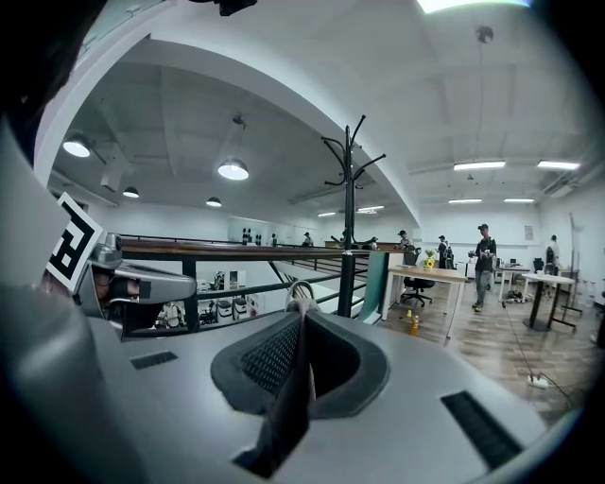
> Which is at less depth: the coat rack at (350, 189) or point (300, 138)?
the coat rack at (350, 189)
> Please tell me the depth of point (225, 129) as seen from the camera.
about 2.45 m
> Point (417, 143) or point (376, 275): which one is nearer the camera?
point (376, 275)
